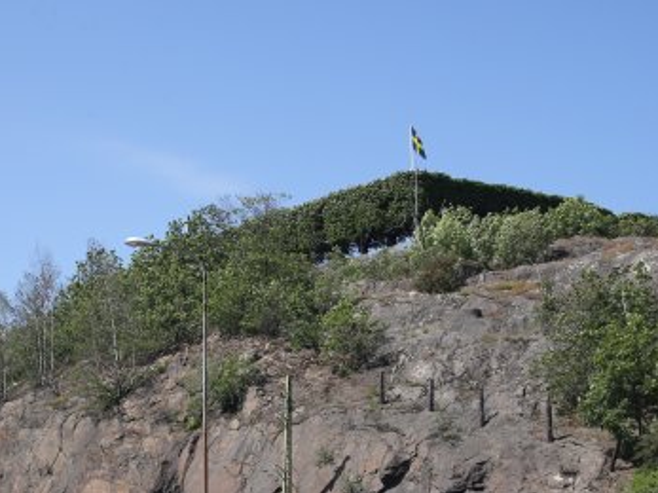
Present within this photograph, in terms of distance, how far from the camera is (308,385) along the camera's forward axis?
66.6 meters

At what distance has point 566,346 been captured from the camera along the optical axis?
194ft

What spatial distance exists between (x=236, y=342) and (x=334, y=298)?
6.55 metres

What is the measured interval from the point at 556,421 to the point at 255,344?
22828 millimetres

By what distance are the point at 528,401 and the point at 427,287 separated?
21779 mm

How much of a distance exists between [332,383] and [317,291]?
1061 centimetres

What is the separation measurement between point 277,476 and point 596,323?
54.8ft

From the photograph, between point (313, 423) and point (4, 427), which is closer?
point (313, 423)

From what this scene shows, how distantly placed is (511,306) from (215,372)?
16.9 metres

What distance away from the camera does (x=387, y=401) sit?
204 feet

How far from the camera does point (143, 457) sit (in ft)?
214

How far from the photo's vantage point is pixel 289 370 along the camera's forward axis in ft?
223

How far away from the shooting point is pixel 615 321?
57.9 m

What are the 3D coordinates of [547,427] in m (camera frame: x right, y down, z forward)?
(9.57, 7.96, 54.93)

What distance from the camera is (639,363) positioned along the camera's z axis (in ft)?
176

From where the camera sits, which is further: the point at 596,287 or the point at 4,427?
the point at 4,427

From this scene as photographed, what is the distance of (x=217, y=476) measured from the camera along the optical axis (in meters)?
61.7

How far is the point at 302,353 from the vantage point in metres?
70.7

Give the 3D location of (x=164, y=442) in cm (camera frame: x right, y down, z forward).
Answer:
(-877, 1043, 6557)

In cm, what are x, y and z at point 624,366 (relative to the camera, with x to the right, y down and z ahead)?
(1248, 511, 5321)
